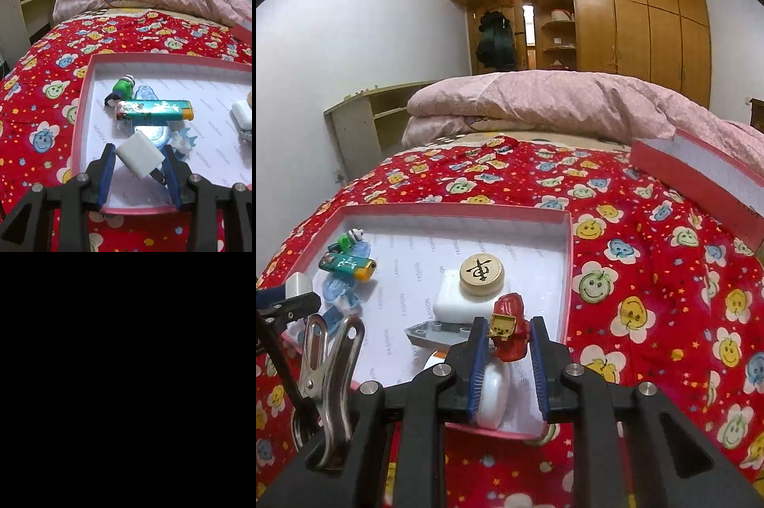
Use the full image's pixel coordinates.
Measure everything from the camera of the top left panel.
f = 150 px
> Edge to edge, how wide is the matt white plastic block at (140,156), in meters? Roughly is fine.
My estimate is 0.03 meters.
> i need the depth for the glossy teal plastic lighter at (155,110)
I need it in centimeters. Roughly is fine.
Roughly 15 centimeters.
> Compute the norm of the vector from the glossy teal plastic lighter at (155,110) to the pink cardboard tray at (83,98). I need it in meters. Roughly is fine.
My estimate is 0.07 meters.
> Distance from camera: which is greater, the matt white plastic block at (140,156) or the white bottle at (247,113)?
That would be the white bottle.
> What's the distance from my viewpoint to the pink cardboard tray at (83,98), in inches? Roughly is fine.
Roughly 6 inches.
